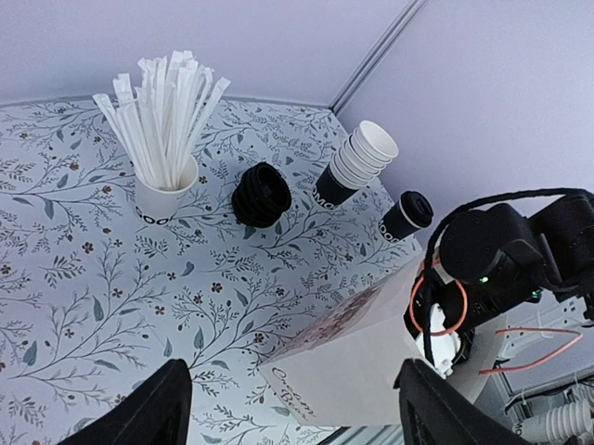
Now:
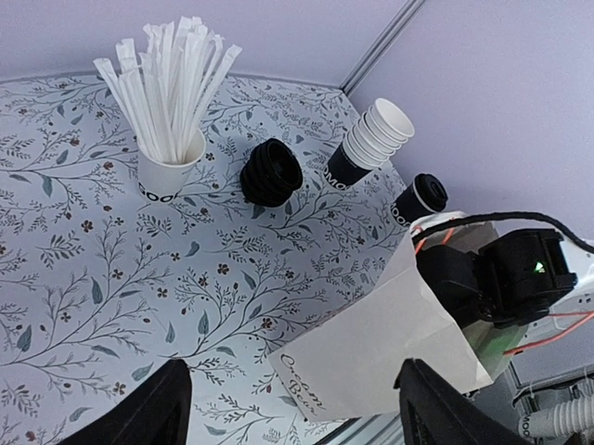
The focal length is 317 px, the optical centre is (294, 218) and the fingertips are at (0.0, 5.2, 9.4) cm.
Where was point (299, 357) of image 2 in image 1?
[290, 370]
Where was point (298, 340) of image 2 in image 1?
[289, 354]
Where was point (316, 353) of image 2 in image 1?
[303, 365]
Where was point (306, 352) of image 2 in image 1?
[297, 365]
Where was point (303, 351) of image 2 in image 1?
[294, 364]
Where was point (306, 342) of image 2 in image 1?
[297, 356]
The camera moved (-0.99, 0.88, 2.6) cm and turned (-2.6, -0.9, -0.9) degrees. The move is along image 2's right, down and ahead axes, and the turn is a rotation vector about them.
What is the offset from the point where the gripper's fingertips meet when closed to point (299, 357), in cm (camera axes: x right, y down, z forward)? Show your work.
In image 1: (290, 370)
Lens distortion: too large to triangulate
Estimated depth: about 33.1 cm
Right of the camera: about 0.6 cm
Down from the camera: about 15.6 cm
Offset = (right, down, depth) - fingertips = (0.6, 15.6, 33.1) - (0.0, 5.2, 9.4) = (0.6, 10.4, 23.7) cm
Between the fingers? no
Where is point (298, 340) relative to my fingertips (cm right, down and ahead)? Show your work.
In image 1: (289, 354)
Lens distortion: small
Without the rotation = (289, 354) rotated by (2.6, 0.9, 0.9) degrees = (292, 337)
Shift in x = 292 - 298 = -6 px, too small to triangulate
Estimated depth: about 32.4 cm
Right of the camera: about 0.5 cm
Down from the camera: about 13.2 cm
Offset = (right, down, depth) - fingertips = (0.5, 13.2, 32.4) - (0.0, 5.2, 9.4) = (0.5, 8.0, 23.0) cm
Between the fingers? no
